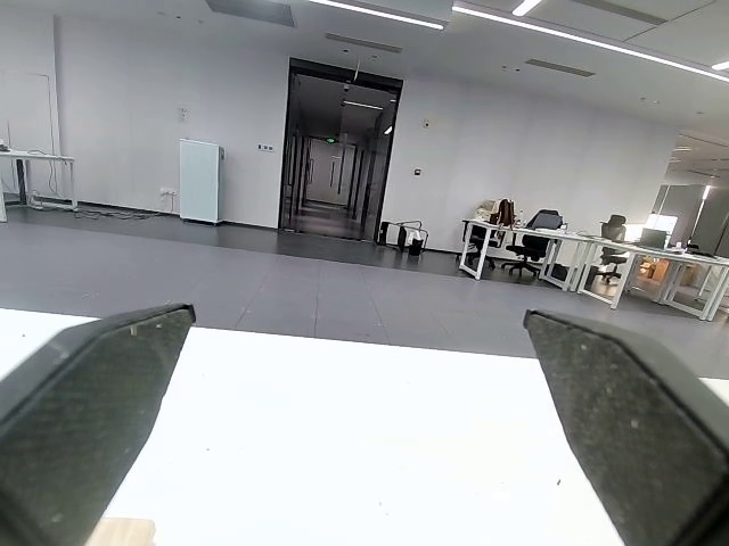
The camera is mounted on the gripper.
[request] How far does the spot at pixel column 614, row 430 lie from the point of view of this shot, in cm?
[reply] 6.4 cm
[request] If I'm looking through this camera, how far away is the spot at pixel column 554, row 330, in cm?
[reply] 8.3 cm
[request] So how far away from us is the spot at pixel column 134, row 514 in this picture, in cm?
[reply] 19.9 cm
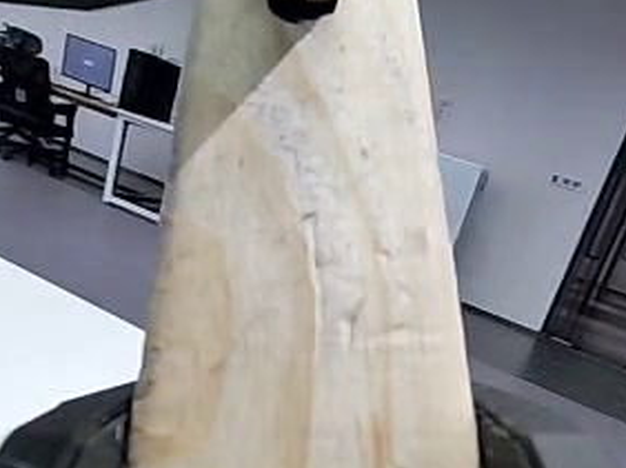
[request] How far does the spot at pixel column 249, row 163 lie from the point of view of this shot, in cm?
[reply] 9.6 cm
[request] If I'm looking through this camera, how far away is the spot at pixel column 274, row 178, in cm?
[reply] 9.5 cm
[request] So how far away from us is the spot at pixel column 223, row 165 in this picture, in cm?
[reply] 9.6 cm
